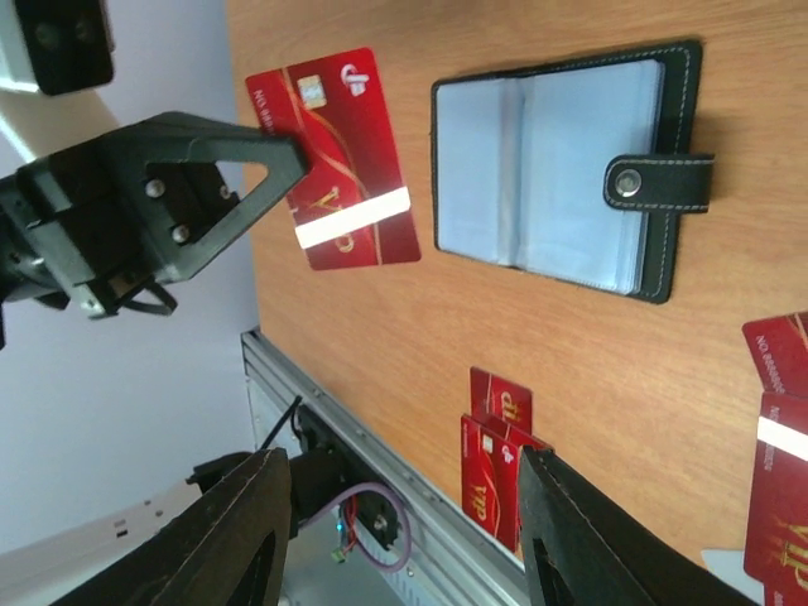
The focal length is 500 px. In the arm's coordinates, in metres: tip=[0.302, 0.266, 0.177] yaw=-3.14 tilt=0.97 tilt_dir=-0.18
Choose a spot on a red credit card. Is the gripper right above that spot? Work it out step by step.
Red credit card: at (500, 398)
Where the gripper would land: (764, 314)
Error right in the picture: about -0.131 m
Error up in the picture: about -0.094 m
Picture right, in the arm's axes = (cos(yaw), sin(yaw)) = (cos(-3.14), sin(-3.14)) = (-1.000, -0.002)
Picture up, in the arm's axes = (-sin(yaw), cos(yaw)) = (0.002, -1.000)
Move = error right * picture right + error up * picture up = -0.131 * (-1.000, -0.002) + (-0.094) * (0.002, -1.000) = (0.131, 0.094) m
New position = tip + move = (0.302, 0.266) + (0.131, 0.094) = (0.433, 0.360) m
Distance to move = sqrt(0.131^2 + 0.094^2) = 0.161 m
Lined up (within 0.02 m)? 0.161 >= 0.02, so no
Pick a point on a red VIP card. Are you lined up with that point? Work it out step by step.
Red VIP card: at (349, 205)
Where the gripper would land: (764, 314)
Error right in the picture: about -0.118 m
Error up in the picture: about 0.036 m
Picture right, in the arm's axes = (cos(yaw), sin(yaw)) = (cos(-3.14), sin(-3.14)) = (-1.000, -0.002)
Picture up, in the arm's axes = (-sin(yaw), cos(yaw)) = (0.002, -1.000)
Move = error right * picture right + error up * picture up = -0.118 * (-1.000, -0.002) + 0.036 * (0.002, -1.000) = (0.118, -0.036) m
New position = tip + move = (0.302, 0.266) + (0.118, -0.036) = (0.420, 0.230) m
Distance to move = sqrt(0.118^2 + (-0.036)^2) = 0.123 m
Lined up (within 0.02 m)? 0.123 >= 0.02, so no
